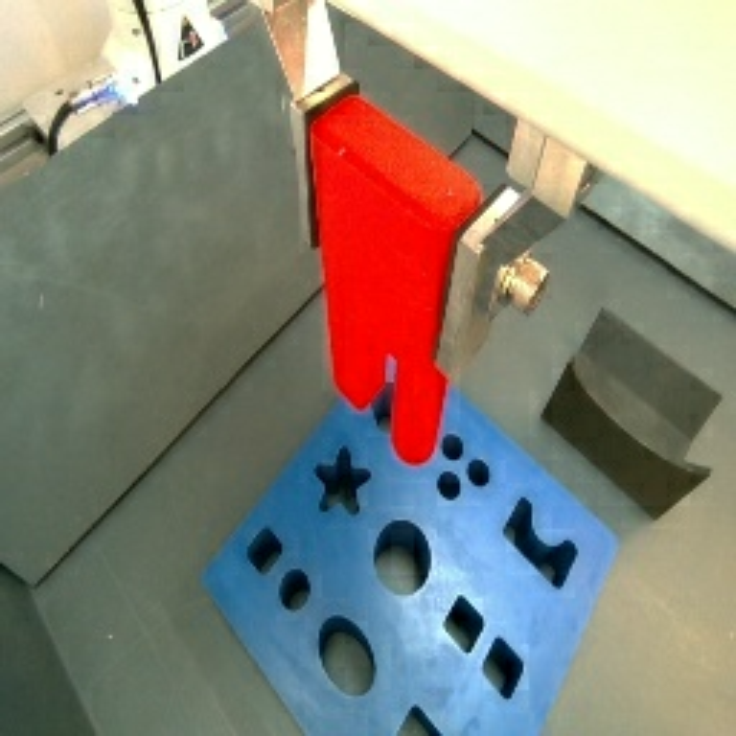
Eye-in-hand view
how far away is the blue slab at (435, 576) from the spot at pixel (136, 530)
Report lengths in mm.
About 264 mm.
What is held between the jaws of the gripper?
A red block-like piece
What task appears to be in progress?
The gripper appears to be inserting a piece into a matching opening in a board.
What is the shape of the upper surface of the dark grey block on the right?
Concave, curving inward
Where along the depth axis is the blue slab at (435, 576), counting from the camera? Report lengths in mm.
About 333 mm.
